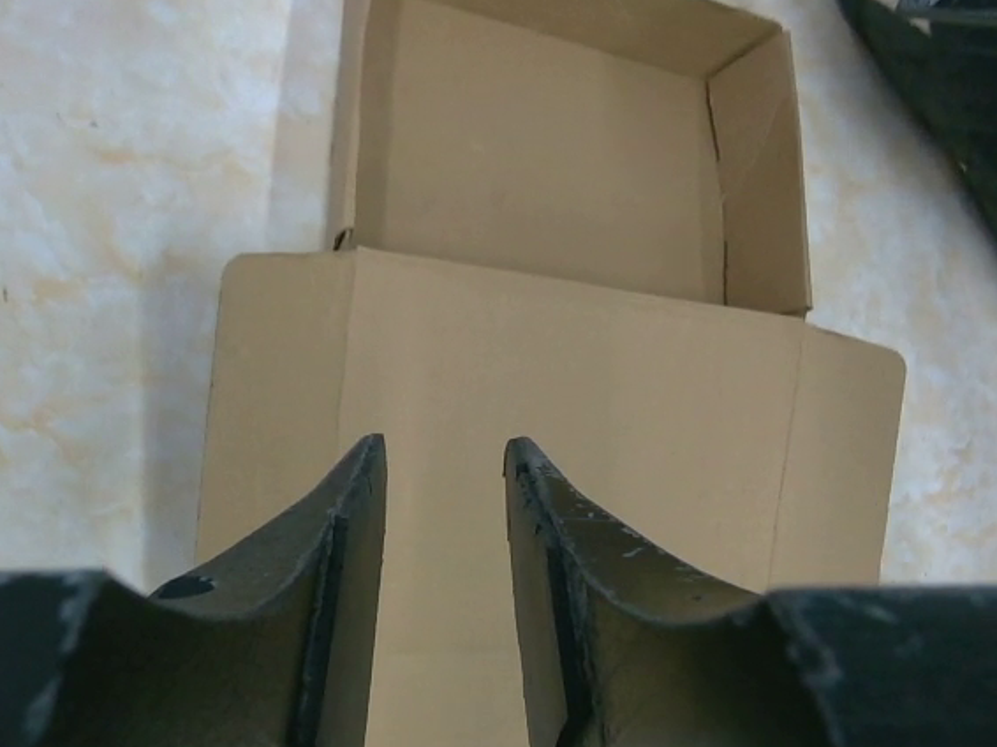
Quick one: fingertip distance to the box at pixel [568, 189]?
My estimate: 29.9 centimeters.
